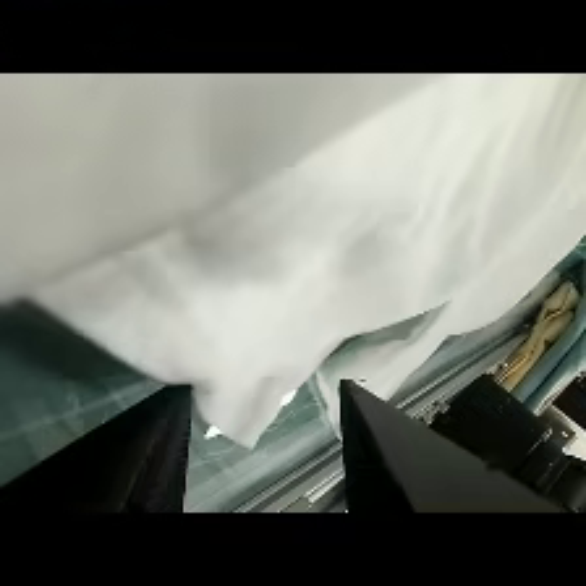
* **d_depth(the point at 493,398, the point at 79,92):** 43cm.
